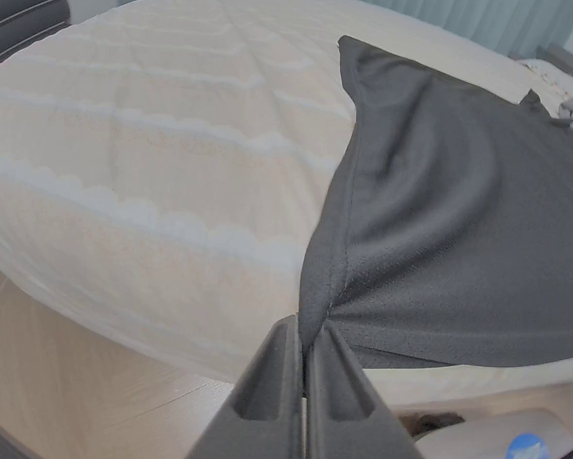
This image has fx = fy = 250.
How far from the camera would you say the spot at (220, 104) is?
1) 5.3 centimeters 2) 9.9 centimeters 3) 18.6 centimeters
3
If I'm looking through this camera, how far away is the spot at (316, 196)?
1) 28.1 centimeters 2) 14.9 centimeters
2
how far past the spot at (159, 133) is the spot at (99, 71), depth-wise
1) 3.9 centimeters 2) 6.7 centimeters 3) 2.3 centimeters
1
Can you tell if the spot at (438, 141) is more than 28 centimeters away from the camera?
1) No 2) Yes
1
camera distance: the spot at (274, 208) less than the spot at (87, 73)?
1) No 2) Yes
2
